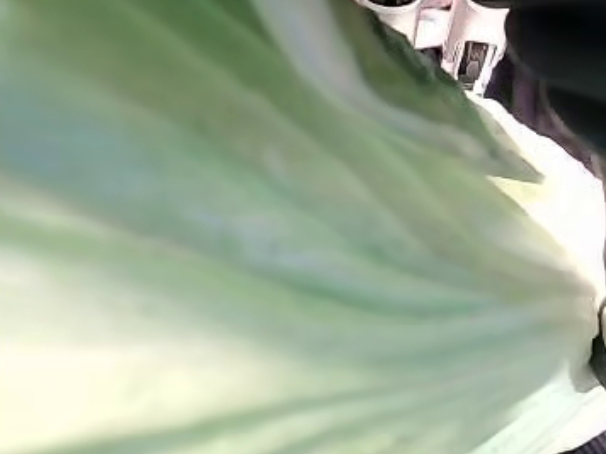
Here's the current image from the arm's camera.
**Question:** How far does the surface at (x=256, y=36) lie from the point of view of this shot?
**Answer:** Estimated at 3.2 inches.

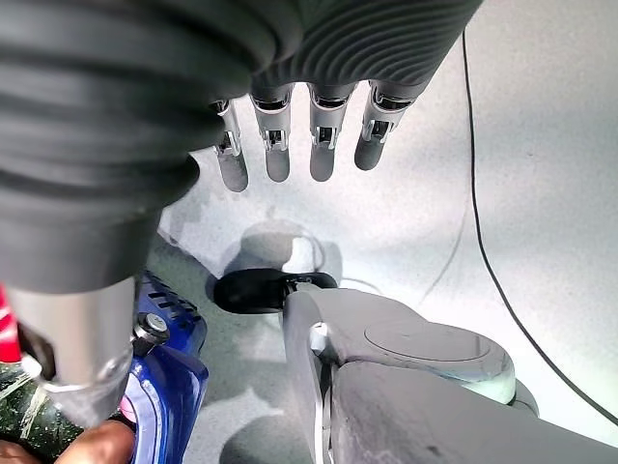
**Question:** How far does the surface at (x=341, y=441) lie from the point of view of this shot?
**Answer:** Estimated at 4.8 inches.

